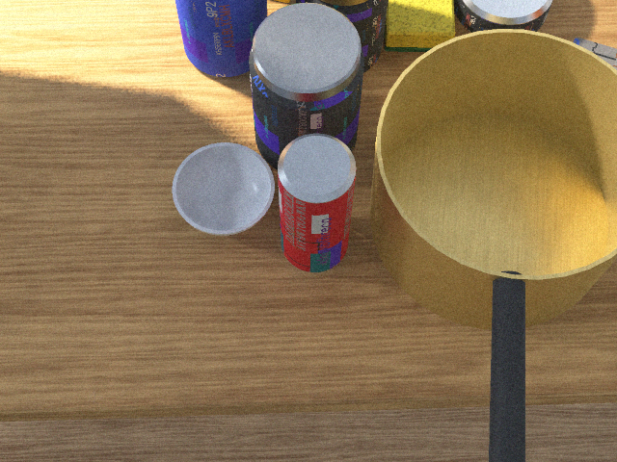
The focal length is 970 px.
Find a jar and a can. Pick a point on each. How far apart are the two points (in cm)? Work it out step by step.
Jar: at (305, 77), depth ≈ 68.3 cm
Can: at (315, 201), depth ≈ 64.3 cm
Gap across the image ≈ 8.9 cm
Depth gap = 68.3 − 64.3 = 4.0 cm
Straight-line distance = √(gap across the image² + depth gap²) = √(8.9² + 4.0²) = 9.8 cm
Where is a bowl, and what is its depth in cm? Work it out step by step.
Pixel: (223, 189)
Edges: (189, 222), (257, 154)
Span in pixels = √((257 − 189)² + (222 − 154)²) = 96 px
Actual span ≈ 7.7 cm
Distance from the camera = focal length × actual span ÷ span in pixels = 970 × 7.7 ÷ 96 = 77.8 cm
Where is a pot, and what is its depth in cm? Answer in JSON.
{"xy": [498, 192], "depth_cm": 78.8}
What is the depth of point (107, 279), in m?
0.760
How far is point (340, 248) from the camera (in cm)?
73.7
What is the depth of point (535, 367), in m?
0.733
